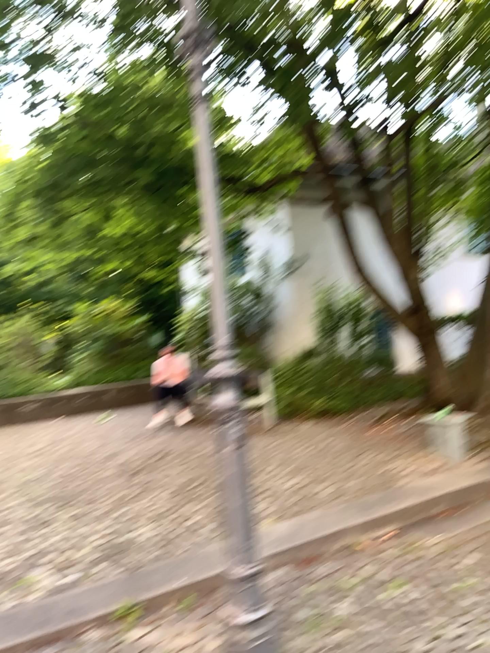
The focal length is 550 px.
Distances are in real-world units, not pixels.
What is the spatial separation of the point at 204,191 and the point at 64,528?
2.81 meters

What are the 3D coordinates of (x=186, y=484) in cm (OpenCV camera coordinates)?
(-49, 141, 466)

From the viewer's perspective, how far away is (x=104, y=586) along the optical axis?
2904 millimetres

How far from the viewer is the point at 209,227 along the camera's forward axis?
2.19 m

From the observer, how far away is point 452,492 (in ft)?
14.6

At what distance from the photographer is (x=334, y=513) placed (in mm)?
3910

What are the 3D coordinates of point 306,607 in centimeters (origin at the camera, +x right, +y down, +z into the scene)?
(31, 143, 272)

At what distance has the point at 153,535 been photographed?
3.57 metres

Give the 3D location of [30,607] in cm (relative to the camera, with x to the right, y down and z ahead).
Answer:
(-105, 142, 269)

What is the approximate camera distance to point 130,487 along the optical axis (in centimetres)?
470

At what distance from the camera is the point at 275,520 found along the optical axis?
3.80 m

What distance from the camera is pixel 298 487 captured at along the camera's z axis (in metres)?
4.50

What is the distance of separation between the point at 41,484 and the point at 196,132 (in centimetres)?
398

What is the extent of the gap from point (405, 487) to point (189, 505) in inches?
68.9

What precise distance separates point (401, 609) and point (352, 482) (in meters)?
1.91

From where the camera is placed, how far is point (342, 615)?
8.63 feet
